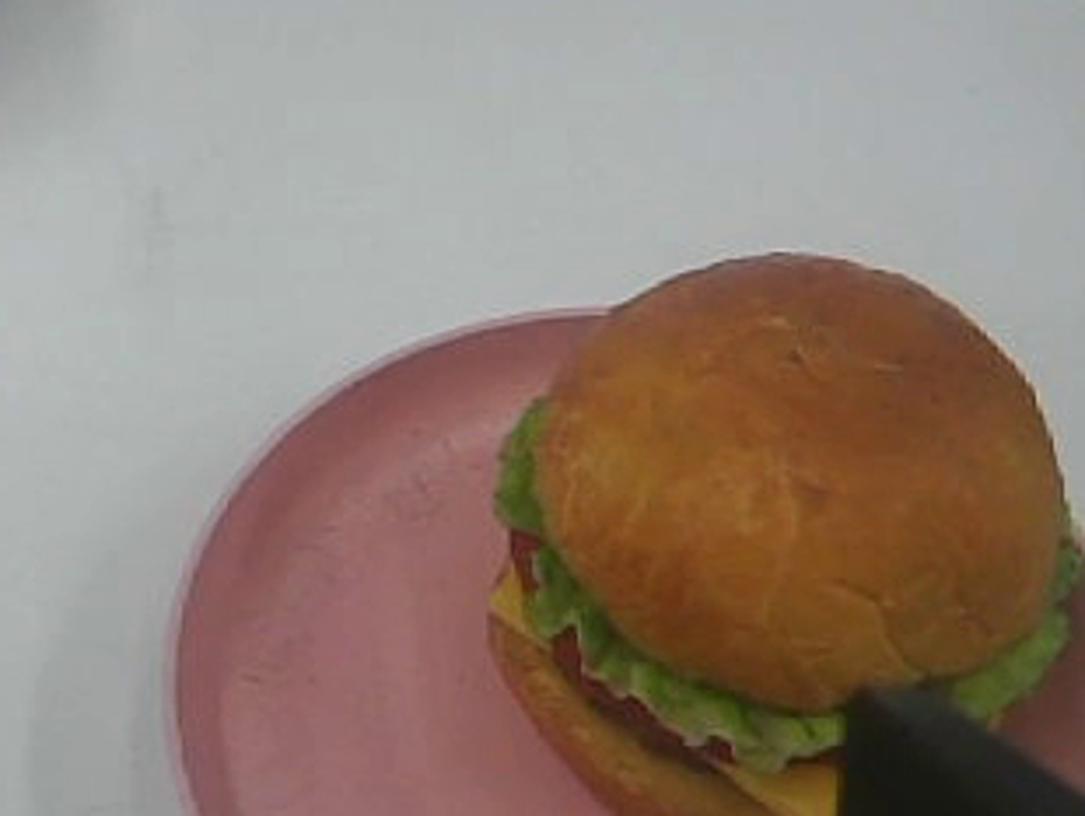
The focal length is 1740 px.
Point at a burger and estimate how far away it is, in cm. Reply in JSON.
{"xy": [782, 499], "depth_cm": 32.1}
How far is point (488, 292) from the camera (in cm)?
49.6
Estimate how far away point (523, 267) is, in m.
0.503
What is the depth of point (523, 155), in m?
0.535
